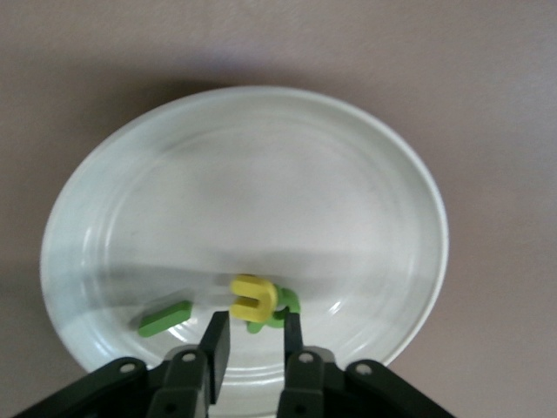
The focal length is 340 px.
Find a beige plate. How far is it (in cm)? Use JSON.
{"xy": [417, 200], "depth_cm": 17.0}
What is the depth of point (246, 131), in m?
0.155
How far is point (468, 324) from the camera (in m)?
0.239
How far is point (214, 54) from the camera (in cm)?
14.7
